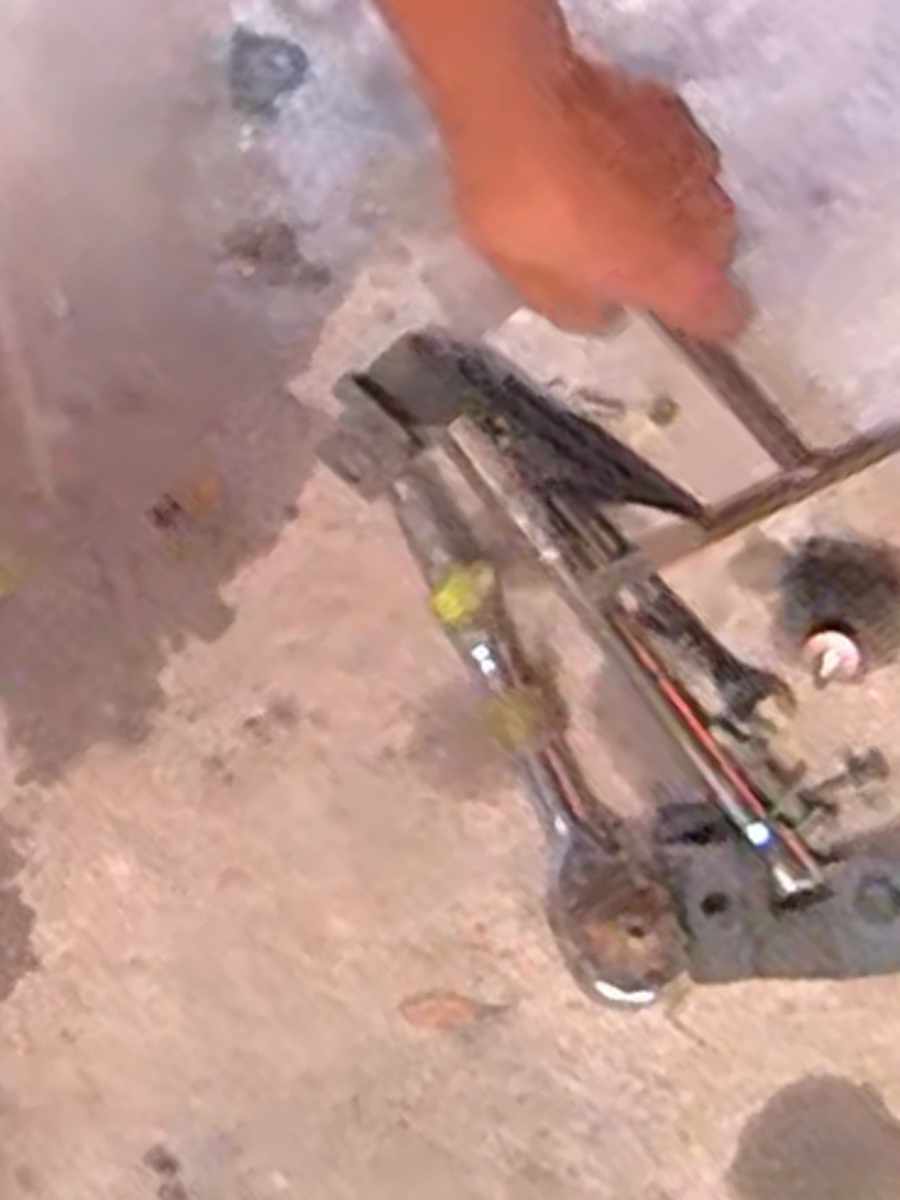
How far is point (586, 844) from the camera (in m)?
0.488
